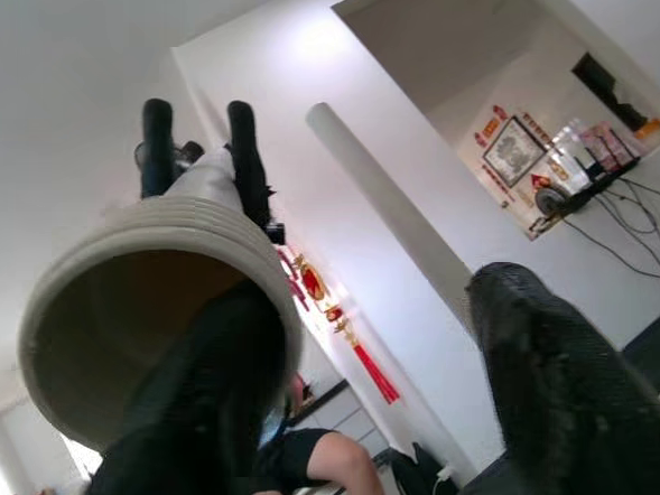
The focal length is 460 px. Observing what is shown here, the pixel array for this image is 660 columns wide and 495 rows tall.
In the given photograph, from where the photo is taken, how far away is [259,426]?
77 millimetres

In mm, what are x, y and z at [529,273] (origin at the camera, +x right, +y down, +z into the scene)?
(40, 5, 90)

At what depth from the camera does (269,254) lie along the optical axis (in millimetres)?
90

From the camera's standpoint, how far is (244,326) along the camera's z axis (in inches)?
3.00

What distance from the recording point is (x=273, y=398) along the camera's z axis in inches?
3.22

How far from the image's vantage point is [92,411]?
8.6 centimetres

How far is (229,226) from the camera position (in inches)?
3.42

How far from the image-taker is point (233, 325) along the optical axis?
75 mm

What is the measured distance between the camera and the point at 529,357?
0.227 feet

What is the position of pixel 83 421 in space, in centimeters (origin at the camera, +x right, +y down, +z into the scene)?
(-4.5, 3.2, 8.4)

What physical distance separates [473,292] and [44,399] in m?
0.08

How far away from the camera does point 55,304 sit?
0.264 ft

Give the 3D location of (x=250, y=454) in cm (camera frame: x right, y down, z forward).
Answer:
(-1.3, 3.3, 7.4)
